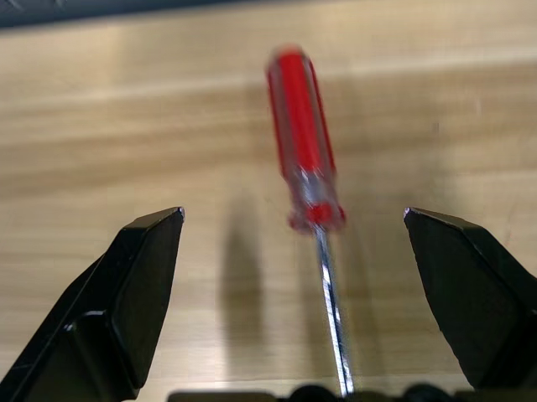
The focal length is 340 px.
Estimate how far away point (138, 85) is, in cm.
18.2
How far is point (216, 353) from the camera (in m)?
0.129
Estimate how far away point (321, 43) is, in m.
0.176
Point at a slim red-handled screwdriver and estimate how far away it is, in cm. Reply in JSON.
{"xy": [304, 150], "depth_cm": 14.0}
